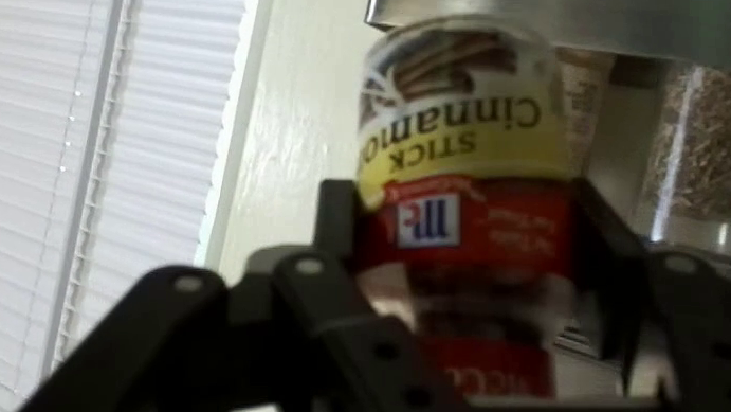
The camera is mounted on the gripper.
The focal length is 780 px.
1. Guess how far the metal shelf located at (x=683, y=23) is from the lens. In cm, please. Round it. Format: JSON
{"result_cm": 25}
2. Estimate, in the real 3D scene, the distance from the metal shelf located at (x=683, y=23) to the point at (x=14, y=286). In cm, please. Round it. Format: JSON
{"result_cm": 57}
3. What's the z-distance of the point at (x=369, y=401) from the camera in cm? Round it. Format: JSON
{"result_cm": 9}
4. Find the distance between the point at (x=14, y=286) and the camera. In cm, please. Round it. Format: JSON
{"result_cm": 64}
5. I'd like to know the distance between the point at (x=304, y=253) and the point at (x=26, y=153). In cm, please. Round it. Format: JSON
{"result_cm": 58}
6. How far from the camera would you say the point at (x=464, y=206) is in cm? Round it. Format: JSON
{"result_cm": 14}
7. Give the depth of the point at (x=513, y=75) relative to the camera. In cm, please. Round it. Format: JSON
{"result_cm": 15}
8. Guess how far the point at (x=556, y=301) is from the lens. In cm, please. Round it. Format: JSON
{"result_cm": 15}
